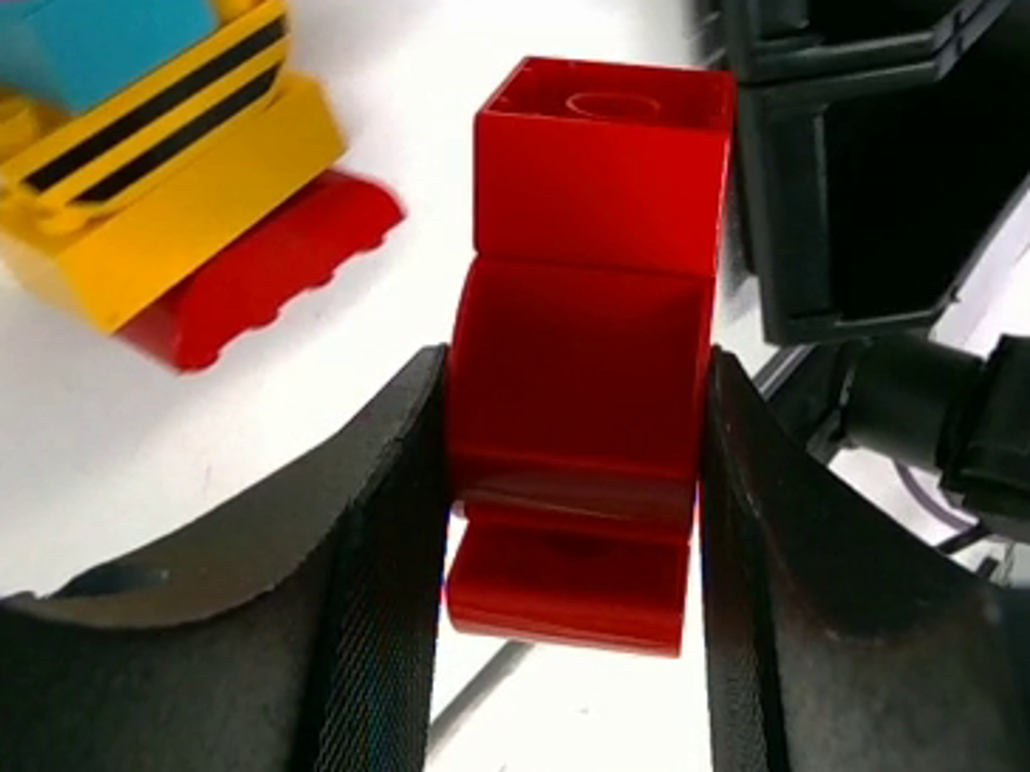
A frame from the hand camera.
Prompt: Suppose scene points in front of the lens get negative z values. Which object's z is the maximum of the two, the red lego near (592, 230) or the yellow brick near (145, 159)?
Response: The red lego

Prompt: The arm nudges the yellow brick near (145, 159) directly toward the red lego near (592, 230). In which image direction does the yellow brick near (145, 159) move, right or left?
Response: Right

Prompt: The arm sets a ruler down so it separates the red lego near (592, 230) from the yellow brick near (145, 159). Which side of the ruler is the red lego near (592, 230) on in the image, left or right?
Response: Right

